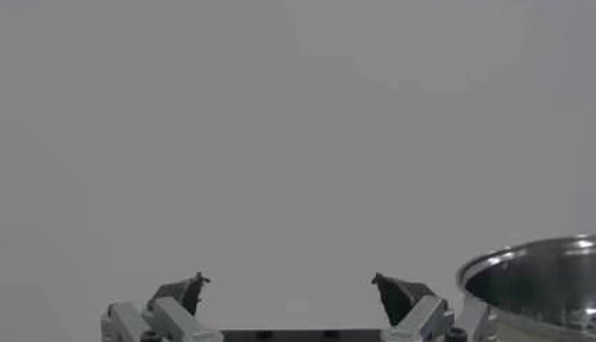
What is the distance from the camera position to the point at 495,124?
0.645 meters

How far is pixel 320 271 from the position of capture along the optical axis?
633 millimetres

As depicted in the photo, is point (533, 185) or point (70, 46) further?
point (533, 185)

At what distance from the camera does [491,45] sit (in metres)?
0.634

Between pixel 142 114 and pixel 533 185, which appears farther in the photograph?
pixel 533 185

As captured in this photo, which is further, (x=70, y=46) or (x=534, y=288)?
(x=70, y=46)

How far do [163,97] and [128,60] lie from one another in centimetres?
6.4

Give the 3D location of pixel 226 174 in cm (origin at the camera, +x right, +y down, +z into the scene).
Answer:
(-9.5, 0.5, 60.7)

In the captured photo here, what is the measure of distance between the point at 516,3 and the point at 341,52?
9.57 inches

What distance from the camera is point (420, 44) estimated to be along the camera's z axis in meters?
0.623

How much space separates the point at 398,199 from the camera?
0.638m

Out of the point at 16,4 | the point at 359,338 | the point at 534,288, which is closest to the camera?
the point at 359,338

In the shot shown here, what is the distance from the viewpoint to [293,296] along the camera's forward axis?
63.1 centimetres

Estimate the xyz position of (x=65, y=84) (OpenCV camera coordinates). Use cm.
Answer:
(-30.0, -11.1, 57.3)

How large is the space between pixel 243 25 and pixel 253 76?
0.214 feet

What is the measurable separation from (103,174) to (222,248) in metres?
0.185

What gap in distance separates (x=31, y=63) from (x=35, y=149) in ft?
0.358

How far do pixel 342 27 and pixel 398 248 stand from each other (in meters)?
0.306

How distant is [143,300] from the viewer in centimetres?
60.7

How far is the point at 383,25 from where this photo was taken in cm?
61.5

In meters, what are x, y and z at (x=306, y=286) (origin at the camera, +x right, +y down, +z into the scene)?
(0.011, 0.158, 0.632)

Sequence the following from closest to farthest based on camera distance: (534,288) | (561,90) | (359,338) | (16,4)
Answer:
(359,338)
(534,288)
(16,4)
(561,90)

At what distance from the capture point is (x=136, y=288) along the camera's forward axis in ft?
1.983
